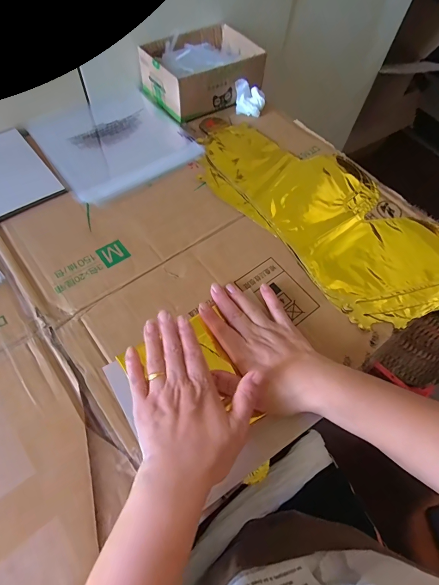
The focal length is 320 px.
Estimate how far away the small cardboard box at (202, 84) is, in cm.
56.4
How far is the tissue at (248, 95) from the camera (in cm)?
55.7
